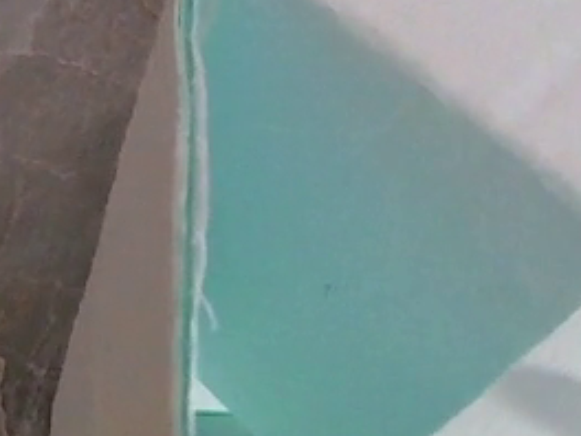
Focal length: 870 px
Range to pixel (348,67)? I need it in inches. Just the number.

2.5

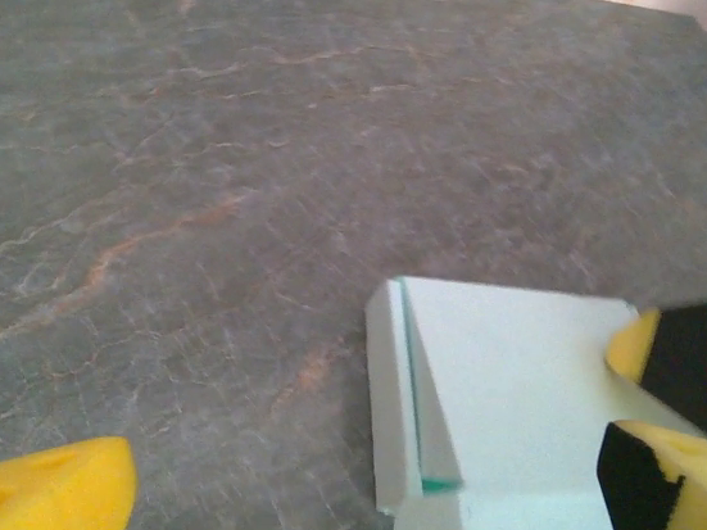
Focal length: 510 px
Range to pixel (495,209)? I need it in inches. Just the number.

13.6

